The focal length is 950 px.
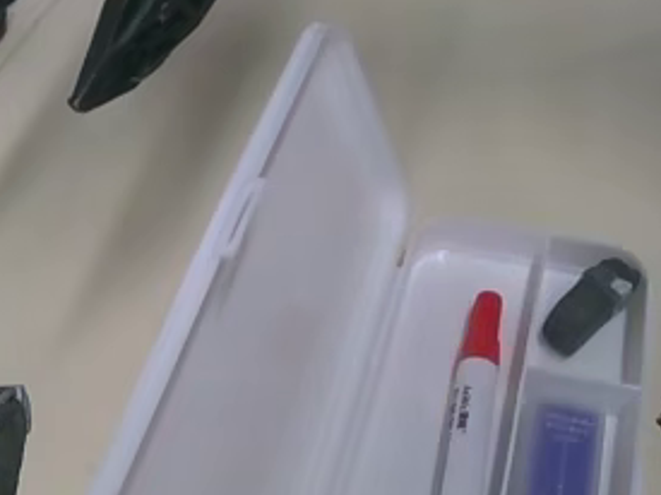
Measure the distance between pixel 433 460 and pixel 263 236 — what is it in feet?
0.319

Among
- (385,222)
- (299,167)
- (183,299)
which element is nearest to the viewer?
(183,299)

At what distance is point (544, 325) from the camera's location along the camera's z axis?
33.1cm

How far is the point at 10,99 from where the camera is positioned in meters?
0.440

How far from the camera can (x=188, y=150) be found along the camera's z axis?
16.14 inches

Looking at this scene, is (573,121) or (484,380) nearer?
(484,380)

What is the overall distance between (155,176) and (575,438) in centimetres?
20.2

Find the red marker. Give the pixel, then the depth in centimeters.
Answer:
(455,472), 29.2 centimeters

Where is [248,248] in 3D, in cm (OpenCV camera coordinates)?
(-2.2, 0.0, 25.4)

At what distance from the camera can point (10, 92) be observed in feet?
1.459

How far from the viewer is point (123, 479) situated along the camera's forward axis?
0.200 metres

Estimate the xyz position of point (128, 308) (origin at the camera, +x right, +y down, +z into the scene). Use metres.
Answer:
(-0.075, 0.023, 0.350)

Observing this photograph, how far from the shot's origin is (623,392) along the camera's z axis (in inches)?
12.28

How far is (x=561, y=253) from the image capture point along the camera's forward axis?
1.180 feet

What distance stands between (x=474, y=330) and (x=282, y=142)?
4.08 inches

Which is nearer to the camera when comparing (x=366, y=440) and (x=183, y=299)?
(x=183, y=299)

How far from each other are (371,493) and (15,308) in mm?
153

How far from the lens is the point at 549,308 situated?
0.344 metres
